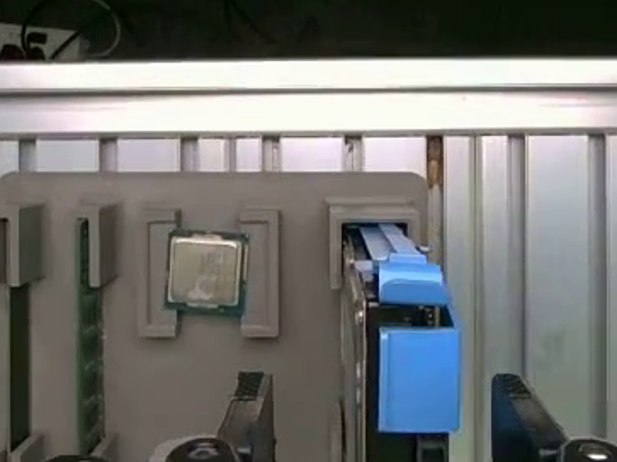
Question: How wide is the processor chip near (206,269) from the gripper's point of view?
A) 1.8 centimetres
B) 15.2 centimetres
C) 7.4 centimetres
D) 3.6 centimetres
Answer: D)

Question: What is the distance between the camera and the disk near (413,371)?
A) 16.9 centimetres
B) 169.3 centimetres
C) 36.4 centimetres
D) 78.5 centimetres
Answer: A)

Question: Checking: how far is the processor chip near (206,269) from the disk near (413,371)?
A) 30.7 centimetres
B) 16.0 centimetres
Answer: B)

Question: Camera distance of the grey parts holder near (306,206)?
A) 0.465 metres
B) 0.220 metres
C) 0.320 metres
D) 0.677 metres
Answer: C)

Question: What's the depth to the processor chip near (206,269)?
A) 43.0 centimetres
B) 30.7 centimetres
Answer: B)

